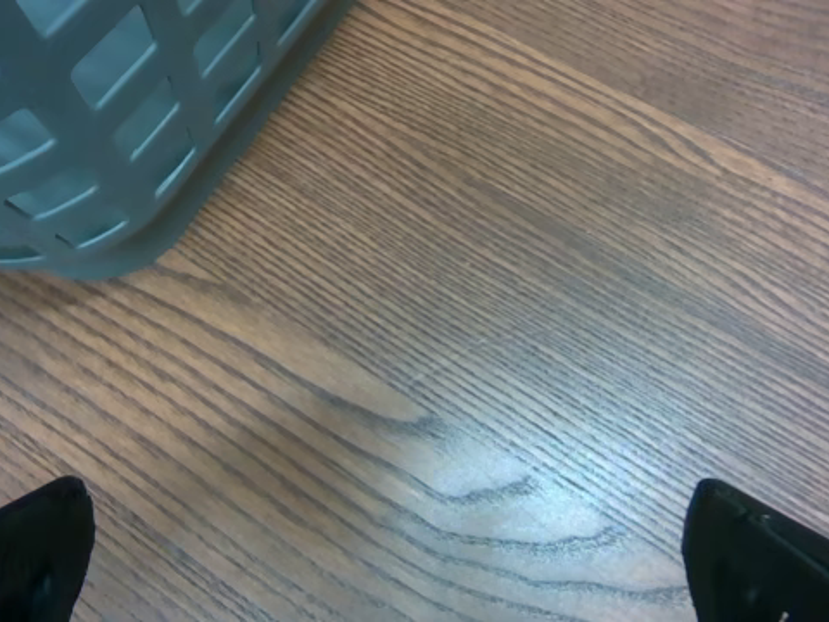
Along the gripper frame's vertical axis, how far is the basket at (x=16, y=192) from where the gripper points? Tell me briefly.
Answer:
Move the gripper 41 mm up.
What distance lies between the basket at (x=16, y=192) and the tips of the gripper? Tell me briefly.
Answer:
The fingertips are 105 mm from the basket at (x=16, y=192).
